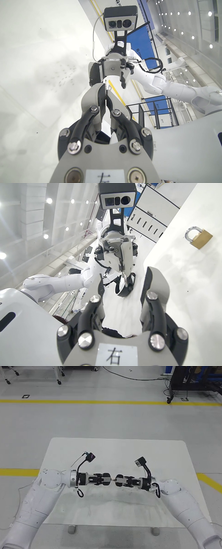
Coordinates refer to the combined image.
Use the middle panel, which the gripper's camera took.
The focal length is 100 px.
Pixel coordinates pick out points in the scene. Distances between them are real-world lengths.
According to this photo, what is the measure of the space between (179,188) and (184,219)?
3282 millimetres

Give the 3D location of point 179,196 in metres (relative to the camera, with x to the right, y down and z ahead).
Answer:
(1.696, -1.944, 2.188)

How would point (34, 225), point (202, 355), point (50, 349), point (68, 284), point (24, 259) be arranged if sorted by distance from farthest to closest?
point (24, 259) > point (34, 225) > point (68, 284) > point (50, 349) > point (202, 355)

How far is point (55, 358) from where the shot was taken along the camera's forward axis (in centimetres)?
31.0

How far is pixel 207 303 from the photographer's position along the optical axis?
16.6 cm

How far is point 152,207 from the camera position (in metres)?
1.728

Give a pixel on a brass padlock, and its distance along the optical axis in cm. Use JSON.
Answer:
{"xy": [199, 237], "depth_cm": 22.4}

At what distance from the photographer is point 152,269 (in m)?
0.102

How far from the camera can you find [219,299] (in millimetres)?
149

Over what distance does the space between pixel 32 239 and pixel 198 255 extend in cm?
463.4

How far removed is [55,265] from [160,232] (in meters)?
4.929

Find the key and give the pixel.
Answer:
[125,277]

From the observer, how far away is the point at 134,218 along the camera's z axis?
6.219 feet

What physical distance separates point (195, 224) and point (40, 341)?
0.646 meters

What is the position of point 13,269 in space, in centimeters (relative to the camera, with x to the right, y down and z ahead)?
(-340.2, -18.3, 337.3)

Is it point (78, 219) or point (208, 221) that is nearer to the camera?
point (208, 221)

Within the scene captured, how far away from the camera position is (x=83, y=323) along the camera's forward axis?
6.9 centimetres

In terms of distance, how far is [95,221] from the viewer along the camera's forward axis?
232.24 inches

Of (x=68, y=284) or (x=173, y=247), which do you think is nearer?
(x=173, y=247)
